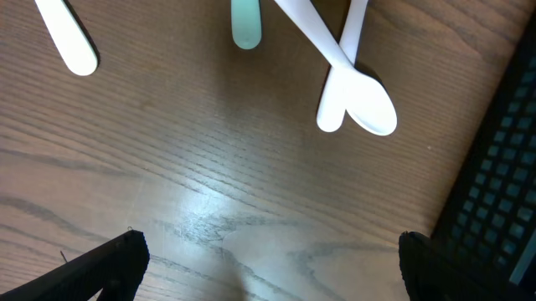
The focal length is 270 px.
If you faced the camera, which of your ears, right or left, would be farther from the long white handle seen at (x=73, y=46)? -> Left
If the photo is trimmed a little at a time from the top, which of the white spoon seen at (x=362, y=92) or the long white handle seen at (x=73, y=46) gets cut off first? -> The long white handle
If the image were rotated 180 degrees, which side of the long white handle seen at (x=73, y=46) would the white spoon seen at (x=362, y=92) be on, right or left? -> Left
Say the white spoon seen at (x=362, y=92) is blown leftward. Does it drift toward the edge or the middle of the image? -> The middle
